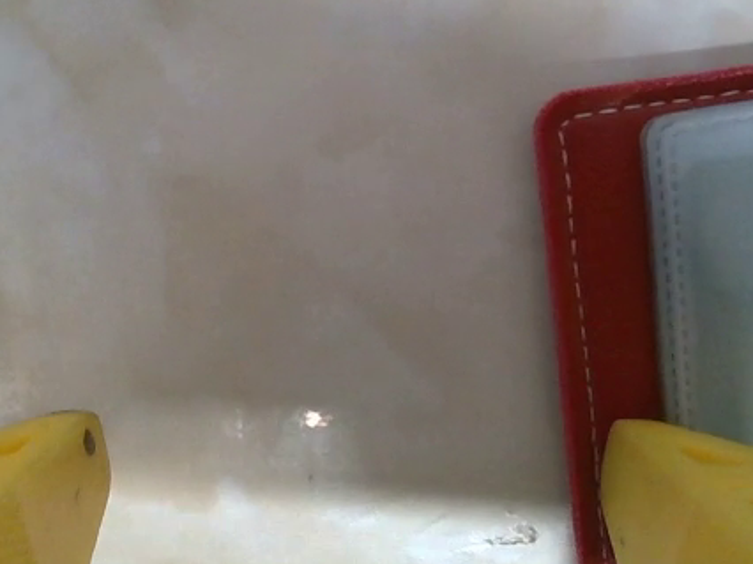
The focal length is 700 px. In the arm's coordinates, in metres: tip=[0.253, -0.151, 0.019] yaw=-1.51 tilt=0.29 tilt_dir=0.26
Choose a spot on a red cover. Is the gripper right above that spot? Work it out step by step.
Red cover: pixel (591, 129)
Where the gripper would land: (358, 416)
Gap right in the image ≈ 0.030 m
Gap up in the image ≈ 0.043 m
Image right, in the arm's axes = (cos(yaw), sin(yaw)) = (cos(-1.51), sin(-1.51)) = (0.061, -0.998)
Image up, in the arm's axes = (-sin(yaw), cos(yaw)) = (0.998, 0.061)
Move = gap right × image right + gap up × image up = 0.030 × (0.061, -0.998) + 0.043 × (0.998, 0.061) = (0.045, -0.027) m
Goal = tip + move = (0.253, -0.151) + (0.045, -0.027) = (0.298, -0.178) m
Distance to move = √(0.045² + (-0.027)²) = 0.052 m
Lined up (within 0.02 m)? 0.052 ≥ 0.02, so no
